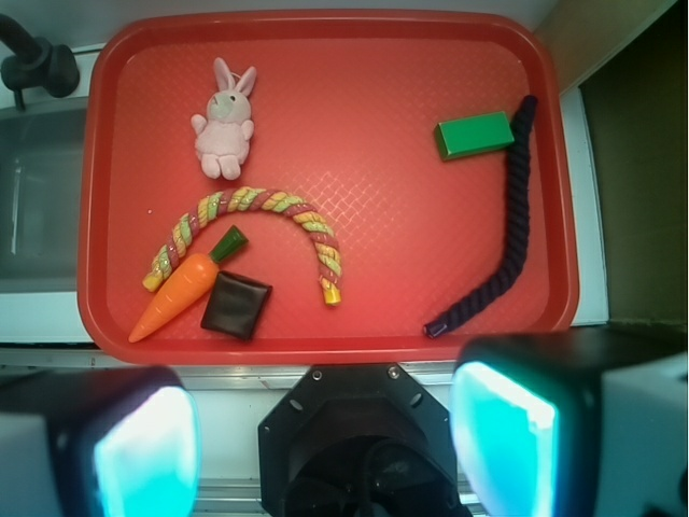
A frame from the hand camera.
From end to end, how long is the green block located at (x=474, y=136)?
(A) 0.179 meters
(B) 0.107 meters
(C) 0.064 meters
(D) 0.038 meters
C
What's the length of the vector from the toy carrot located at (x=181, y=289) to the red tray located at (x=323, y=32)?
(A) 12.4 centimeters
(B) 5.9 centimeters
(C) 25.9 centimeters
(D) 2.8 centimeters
C
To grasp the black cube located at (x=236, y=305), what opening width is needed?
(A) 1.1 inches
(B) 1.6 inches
B
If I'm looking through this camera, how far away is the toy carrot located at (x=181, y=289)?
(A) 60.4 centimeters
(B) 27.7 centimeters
B
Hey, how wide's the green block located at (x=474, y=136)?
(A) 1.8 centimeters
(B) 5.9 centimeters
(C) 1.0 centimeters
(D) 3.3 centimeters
D
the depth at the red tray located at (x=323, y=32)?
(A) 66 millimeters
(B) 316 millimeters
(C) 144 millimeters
B
